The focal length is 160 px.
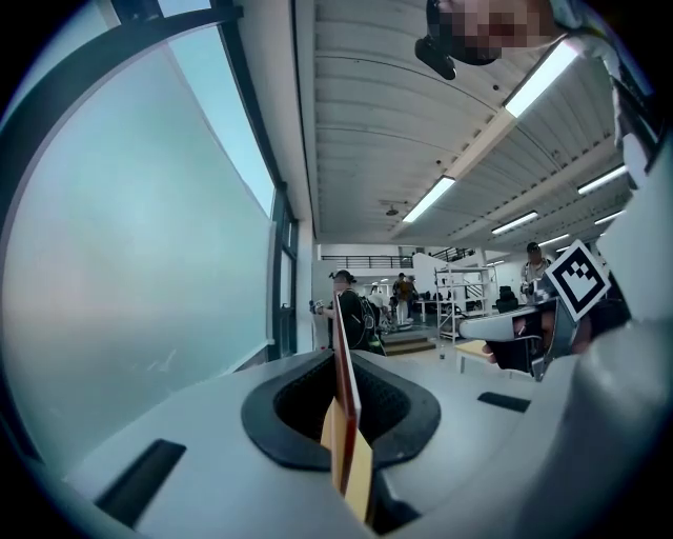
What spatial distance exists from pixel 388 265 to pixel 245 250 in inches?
222.05

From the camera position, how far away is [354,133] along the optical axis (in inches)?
52.42

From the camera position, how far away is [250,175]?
42.13 inches

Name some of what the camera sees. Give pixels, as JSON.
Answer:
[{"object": "card stand", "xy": [342, 392]}]

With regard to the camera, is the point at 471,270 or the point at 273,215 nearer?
the point at 273,215

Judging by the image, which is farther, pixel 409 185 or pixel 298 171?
pixel 409 185

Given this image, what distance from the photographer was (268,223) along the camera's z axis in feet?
4.817

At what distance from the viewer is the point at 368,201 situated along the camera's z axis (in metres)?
2.583

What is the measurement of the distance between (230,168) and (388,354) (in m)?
3.555

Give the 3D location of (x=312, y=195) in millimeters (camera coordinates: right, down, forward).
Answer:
(-314, -1121, 2139)

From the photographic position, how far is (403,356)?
2.797 meters

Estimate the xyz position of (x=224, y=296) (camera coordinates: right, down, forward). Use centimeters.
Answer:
(-61.1, 12.8, 77.8)

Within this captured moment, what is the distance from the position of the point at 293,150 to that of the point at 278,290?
4.488 ft

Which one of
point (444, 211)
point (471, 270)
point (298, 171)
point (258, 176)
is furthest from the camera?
point (471, 270)

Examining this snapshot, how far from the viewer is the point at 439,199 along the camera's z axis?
2354 millimetres

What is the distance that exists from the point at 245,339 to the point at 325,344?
1.442 m

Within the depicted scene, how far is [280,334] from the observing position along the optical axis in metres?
1.460

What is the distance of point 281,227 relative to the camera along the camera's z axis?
1606 millimetres
